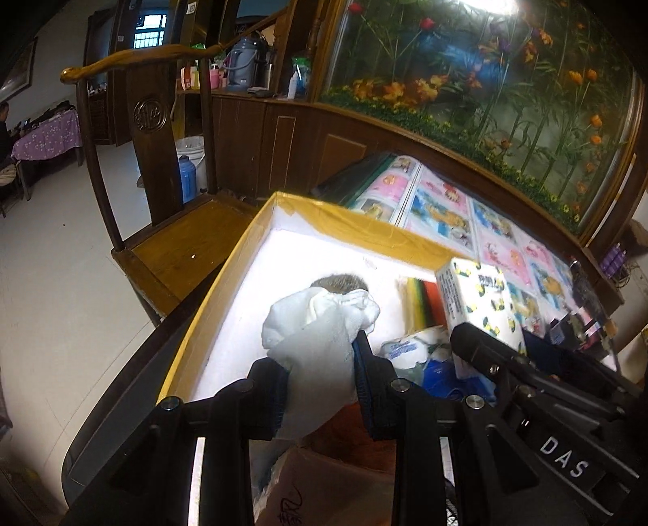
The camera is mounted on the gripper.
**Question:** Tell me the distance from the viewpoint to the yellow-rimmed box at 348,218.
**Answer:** about 24.0cm

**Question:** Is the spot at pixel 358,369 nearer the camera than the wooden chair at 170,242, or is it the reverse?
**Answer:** the spot at pixel 358,369

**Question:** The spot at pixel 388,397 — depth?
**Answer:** about 7.5cm

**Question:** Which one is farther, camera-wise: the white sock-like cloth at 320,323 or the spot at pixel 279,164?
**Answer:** the spot at pixel 279,164

